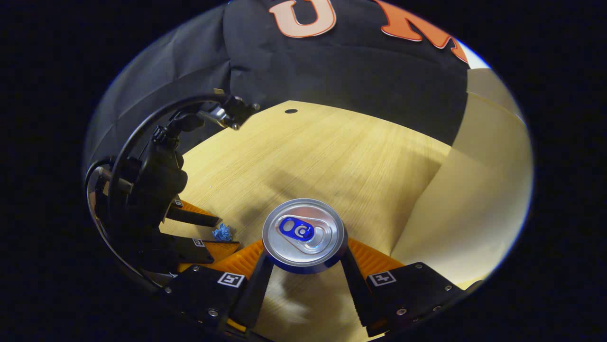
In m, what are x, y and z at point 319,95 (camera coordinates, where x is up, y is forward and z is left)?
(0.381, 0.558, -0.061)

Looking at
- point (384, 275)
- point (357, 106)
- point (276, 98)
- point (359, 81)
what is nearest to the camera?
point (384, 275)

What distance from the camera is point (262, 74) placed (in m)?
0.51

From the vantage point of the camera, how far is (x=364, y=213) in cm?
25.1

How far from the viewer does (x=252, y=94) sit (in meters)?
0.56

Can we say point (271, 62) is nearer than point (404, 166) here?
No

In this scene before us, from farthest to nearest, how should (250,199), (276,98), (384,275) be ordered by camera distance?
1. (276,98)
2. (250,199)
3. (384,275)

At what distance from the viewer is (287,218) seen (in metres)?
0.11

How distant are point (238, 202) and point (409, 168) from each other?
40.5cm

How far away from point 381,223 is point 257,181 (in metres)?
0.27

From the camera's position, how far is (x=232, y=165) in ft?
1.23

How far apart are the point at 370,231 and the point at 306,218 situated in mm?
171

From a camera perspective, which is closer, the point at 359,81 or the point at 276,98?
the point at 359,81

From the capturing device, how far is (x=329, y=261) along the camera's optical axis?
0.10 m

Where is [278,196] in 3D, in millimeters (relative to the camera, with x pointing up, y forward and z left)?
(-49, 293, 52)

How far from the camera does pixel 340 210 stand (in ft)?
0.86

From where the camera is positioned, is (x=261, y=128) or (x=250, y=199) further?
(x=261, y=128)

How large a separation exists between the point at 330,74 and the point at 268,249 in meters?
0.60

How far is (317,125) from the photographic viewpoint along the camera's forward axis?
1.564 ft

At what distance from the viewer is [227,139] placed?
18.57 inches

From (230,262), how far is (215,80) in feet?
1.86

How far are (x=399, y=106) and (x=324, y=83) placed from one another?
0.30 meters

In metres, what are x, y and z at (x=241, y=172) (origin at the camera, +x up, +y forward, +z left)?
(0.008, 0.353, 0.157)
